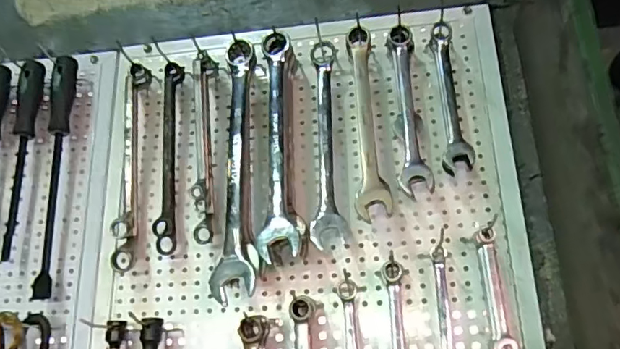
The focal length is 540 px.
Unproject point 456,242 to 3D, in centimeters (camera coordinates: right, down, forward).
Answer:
(16.1, 7.5, 59.2)

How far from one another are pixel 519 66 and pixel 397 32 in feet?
0.533

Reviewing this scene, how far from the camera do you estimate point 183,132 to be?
69.4 centimetres

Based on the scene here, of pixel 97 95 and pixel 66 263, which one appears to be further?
pixel 97 95

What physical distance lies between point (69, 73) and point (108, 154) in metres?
0.117

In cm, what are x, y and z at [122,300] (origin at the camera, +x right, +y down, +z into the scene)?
(-22.2, 14.9, 63.4)

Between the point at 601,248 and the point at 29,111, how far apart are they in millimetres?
678

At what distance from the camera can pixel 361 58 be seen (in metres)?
0.616

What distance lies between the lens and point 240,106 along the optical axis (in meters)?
0.613

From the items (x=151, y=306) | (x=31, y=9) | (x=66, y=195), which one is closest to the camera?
(x=151, y=306)

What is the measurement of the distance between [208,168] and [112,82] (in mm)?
217

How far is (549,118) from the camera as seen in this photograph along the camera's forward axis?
1.849 ft

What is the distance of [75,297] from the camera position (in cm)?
64.5

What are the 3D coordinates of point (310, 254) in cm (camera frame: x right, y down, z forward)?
(0.0, 9.1, 61.0)

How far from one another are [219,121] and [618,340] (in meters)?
0.491

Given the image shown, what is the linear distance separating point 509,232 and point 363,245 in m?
0.161

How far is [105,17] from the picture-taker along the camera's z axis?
2.554 feet

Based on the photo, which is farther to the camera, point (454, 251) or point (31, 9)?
point (31, 9)

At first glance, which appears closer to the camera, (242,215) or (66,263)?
(242,215)

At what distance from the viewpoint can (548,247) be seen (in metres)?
0.592

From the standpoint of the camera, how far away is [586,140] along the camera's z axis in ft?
1.530

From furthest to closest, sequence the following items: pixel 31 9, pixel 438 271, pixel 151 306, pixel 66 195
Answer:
1. pixel 31 9
2. pixel 66 195
3. pixel 151 306
4. pixel 438 271

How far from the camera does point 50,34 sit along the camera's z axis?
2.562 feet
